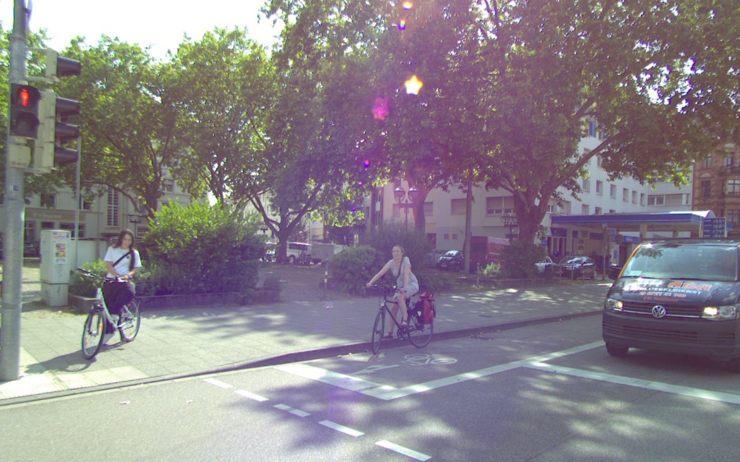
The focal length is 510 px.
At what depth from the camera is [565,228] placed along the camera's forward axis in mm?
50957

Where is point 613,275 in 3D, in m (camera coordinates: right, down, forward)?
(4.33, 0.77, 9.44)

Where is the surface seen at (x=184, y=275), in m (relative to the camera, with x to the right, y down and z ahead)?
(-4.22, 0.98, 11.43)

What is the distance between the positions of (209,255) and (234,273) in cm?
76

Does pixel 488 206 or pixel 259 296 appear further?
pixel 488 206

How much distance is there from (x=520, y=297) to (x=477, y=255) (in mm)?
17247

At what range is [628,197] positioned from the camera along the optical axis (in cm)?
6416

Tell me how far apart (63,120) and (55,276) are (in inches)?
220

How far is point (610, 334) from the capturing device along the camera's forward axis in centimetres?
840

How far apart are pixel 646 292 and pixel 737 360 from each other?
1442mm

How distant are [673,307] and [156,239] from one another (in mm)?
10758

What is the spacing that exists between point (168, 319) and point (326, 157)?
27.3 metres

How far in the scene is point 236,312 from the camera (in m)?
11.0

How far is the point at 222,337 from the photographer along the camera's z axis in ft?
26.6

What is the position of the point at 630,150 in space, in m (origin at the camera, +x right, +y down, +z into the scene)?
(11.83, -3.50, 24.46)

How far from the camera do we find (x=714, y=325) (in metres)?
7.39

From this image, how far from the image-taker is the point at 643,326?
7999mm

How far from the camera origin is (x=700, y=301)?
7557 millimetres

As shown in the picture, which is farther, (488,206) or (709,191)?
(709,191)

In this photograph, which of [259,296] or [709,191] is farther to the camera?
[709,191]

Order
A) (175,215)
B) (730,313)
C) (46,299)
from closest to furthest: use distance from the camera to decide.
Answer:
(730,313)
(46,299)
(175,215)

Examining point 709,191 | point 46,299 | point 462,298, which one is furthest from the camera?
point 709,191

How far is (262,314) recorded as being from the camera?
10.8 metres
